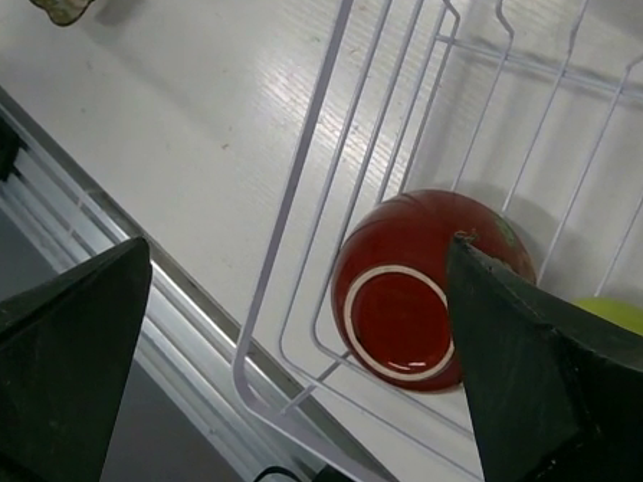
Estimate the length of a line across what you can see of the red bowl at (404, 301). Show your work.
Physical size: about 10.8 cm
Opposite edges: (363, 366), (481, 203)
Size in the image = sqrt((481 - 363)^2 + (366 - 203)^2) = 201 px
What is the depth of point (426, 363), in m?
0.277
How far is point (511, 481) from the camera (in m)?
0.096
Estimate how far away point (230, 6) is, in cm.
42.0
